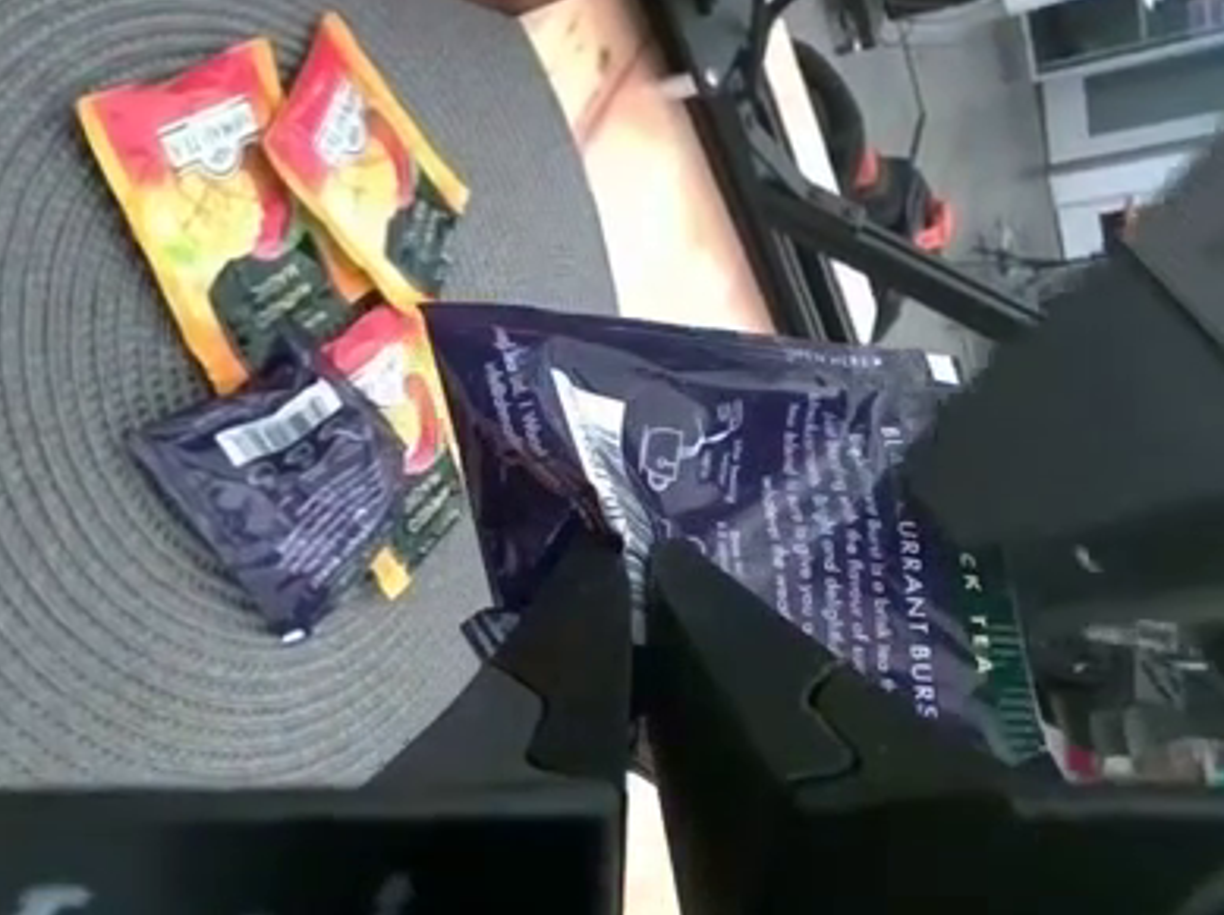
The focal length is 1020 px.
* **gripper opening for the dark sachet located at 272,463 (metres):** 0.058
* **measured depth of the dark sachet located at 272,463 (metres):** 0.256
